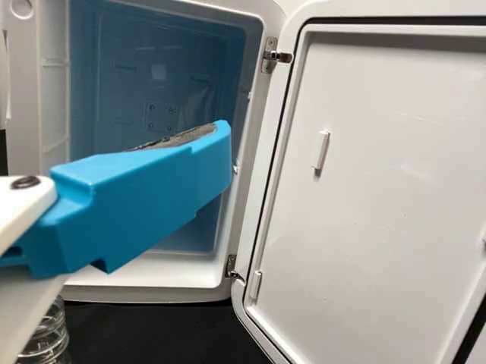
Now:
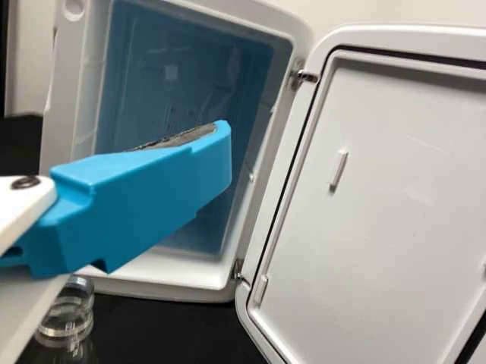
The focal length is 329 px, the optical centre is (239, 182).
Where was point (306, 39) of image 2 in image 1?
[276, 16]
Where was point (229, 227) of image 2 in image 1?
[220, 223]
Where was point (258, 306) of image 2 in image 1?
[254, 302]
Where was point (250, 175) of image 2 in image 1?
[234, 167]
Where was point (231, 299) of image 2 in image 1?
[228, 297]
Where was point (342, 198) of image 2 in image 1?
[329, 182]
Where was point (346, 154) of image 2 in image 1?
[328, 134]
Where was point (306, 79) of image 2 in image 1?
[280, 59]
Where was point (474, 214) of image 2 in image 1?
[468, 186]
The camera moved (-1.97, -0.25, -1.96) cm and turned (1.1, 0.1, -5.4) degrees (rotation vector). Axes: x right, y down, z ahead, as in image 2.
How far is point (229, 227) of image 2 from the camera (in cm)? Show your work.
Same point in image 1: (220, 223)
Lens distortion: small
Corrected for the turn = (220, 223) rotated by (-1.1, -0.1, 5.4) degrees = (215, 227)
Parallax in x = 215 - 229 = -14 px
Pixels from centre = 215 - 239 = -24 px
Depth = (focal length × move right - pixels from centre × move ahead) / parallax = (329 × (-1.97) - (-24) × (-1.96)) / (-14) = (-648.13 - 47.04) / (-14) = -695.17 / (-14) = 49.7 cm
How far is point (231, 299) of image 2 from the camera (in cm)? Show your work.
Same point in image 1: (228, 297)
Lens distortion: small
Corrected for the turn = (228, 297) rotated by (-1.1, -0.1, 5.4) degrees = (216, 303)
Parallax in x = 216 - 231 = -15 px
Pixels from centre = 216 - 239 = -23 px
Depth = (focal length × move right - pixels from centre × move ahead) / parallax = (329 × (-1.97) - (-23) × (-1.96)) / (-15) = (-648.13 - 45.08) / (-15) = -693.21 / (-15) = 46.2 cm
